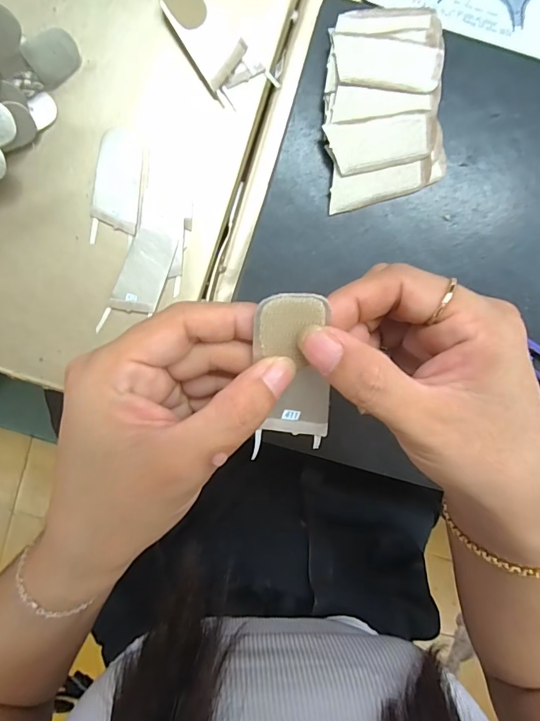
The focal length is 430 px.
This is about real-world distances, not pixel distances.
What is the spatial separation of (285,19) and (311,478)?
14.27 inches

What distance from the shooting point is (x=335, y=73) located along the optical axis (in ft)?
0.878

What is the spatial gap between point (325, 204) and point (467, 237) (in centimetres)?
10.2

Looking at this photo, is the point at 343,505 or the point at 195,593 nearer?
the point at 195,593

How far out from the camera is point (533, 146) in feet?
0.966

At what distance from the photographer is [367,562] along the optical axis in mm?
391

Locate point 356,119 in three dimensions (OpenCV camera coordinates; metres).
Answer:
(0.055, -0.155, 0.274)

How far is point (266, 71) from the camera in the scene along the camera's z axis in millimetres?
300

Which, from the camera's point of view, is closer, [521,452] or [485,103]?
[521,452]

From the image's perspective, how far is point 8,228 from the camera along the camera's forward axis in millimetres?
303

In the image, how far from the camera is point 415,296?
162 mm

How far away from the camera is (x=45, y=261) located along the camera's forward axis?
0.308m

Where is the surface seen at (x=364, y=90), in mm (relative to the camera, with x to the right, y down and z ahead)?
(59, -170, 268)

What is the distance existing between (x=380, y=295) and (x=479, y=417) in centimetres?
5.7

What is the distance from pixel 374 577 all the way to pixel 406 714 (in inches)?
7.79

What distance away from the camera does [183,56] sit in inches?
11.60

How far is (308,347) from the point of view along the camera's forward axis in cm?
16.0

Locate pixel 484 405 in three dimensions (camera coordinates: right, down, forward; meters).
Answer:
(0.077, 0.016, 0.158)

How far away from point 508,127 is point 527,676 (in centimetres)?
35.0

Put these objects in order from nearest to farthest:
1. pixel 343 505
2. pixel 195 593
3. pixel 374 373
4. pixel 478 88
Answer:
pixel 374 373, pixel 195 593, pixel 478 88, pixel 343 505

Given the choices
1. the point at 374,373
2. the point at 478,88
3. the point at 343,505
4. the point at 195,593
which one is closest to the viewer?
the point at 374,373

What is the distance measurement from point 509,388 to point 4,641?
26.4 cm
